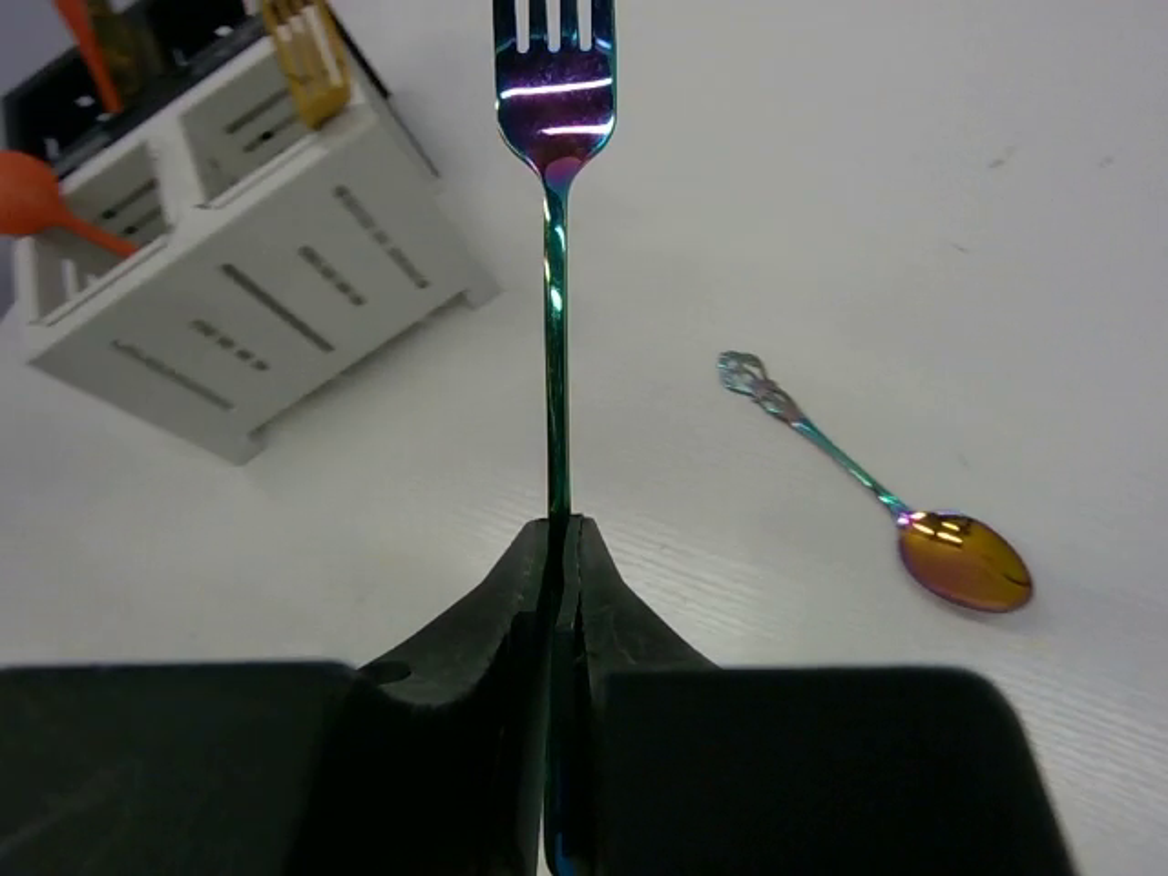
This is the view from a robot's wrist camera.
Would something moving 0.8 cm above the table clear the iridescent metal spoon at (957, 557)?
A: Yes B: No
B: No
